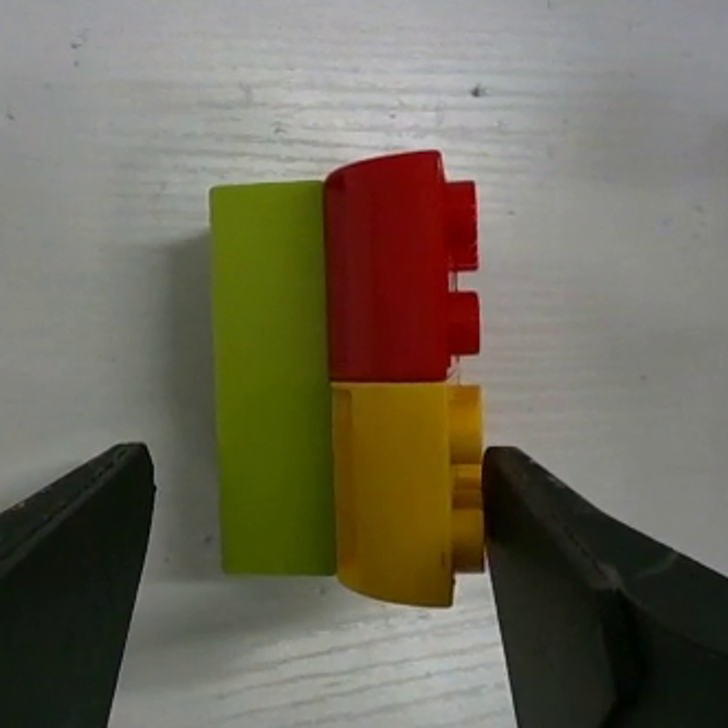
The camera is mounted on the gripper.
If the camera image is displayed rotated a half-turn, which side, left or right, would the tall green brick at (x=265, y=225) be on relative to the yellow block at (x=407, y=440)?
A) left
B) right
B
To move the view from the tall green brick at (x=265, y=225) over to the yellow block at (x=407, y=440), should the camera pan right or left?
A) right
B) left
A
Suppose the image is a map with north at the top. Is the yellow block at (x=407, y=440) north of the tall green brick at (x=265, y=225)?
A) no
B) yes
A
